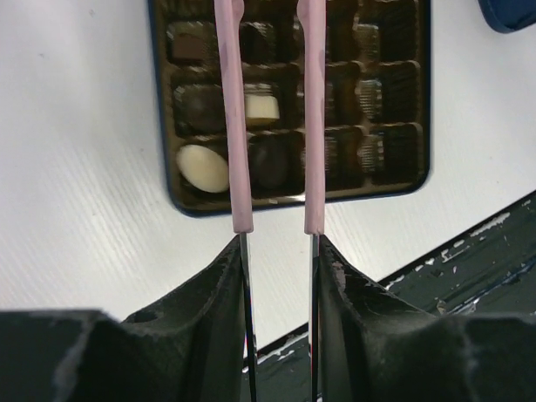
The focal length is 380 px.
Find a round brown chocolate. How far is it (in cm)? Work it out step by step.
Location: (268, 150)
Endpoints: (267, 138), (271, 189)
Apparent span = √((271 − 267)² + (189 − 138)²) = 51 px
Physical span ≈ 3.6 cm
Distance = focal length × physical span ÷ apparent span = 380 × 3.6 ÷ 51 = 26.8 cm
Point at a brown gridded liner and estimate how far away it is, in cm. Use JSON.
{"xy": [378, 25], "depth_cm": 26.6}
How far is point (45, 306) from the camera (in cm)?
26.7
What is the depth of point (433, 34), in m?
0.32
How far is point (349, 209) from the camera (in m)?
0.32
